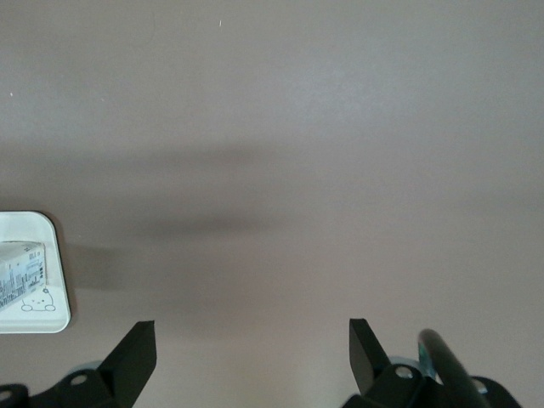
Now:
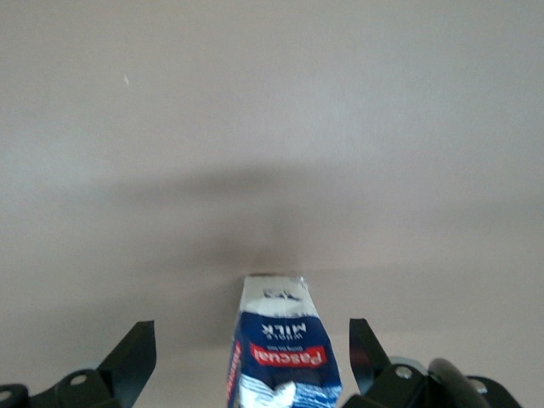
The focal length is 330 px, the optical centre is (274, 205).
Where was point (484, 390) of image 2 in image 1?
on the gripper
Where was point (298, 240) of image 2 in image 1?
[346, 164]
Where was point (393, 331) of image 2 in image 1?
[410, 242]
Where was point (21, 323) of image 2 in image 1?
[119, 218]
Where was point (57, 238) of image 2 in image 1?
[154, 150]
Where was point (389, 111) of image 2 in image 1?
[428, 67]
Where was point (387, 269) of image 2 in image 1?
[411, 192]
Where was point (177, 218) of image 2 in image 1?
[253, 140]
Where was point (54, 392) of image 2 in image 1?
on the gripper
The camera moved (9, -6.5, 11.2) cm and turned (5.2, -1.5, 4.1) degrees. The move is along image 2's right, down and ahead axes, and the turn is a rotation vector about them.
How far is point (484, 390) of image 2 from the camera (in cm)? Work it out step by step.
Match in image 1: it moves with the camera, so can't triangulate
Depth ≈ 9.2 cm
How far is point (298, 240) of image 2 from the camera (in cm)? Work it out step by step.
Match in image 1: (346, 164)
Lens distortion: small
With the camera's turn undone = (346, 164) rotated by (-5.2, 1.5, -4.1) degrees = (352, 189)
Shift in x = 352 − 298 = 54 px
Pixels from centre = 352 − 274 = 78 px
Depth = (focal length × move right − pixels from centre × move ahead) / shift = (330 × 9 − 78 × 11.2) / 54 = (2970 − 873.6) / 54 = 2096.4 / 54 = 38.8 cm
